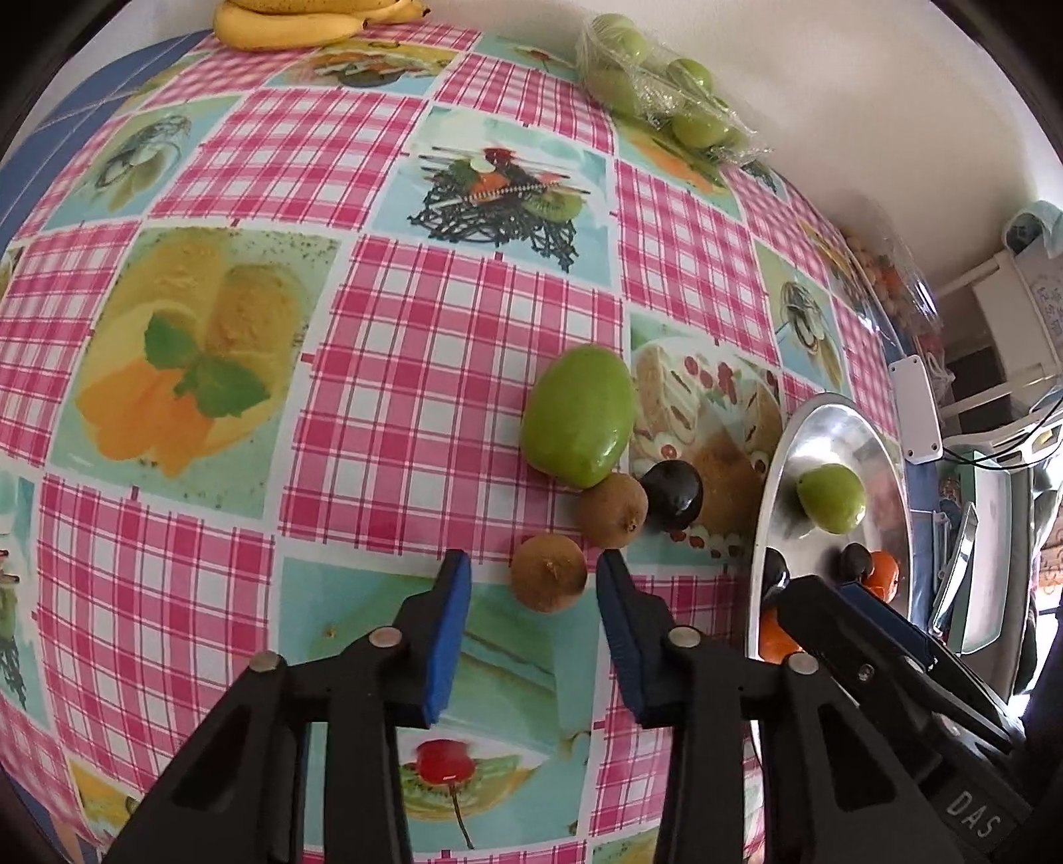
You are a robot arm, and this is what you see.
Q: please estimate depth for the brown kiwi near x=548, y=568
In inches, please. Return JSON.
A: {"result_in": 4.7}
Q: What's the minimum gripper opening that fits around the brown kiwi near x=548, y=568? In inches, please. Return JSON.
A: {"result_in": 0.9}
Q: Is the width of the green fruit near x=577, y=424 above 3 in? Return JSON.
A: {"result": false}
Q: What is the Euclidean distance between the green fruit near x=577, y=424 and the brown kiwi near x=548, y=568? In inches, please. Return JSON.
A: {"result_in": 1.8}
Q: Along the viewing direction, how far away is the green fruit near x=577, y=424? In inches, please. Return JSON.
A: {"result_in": 4.9}
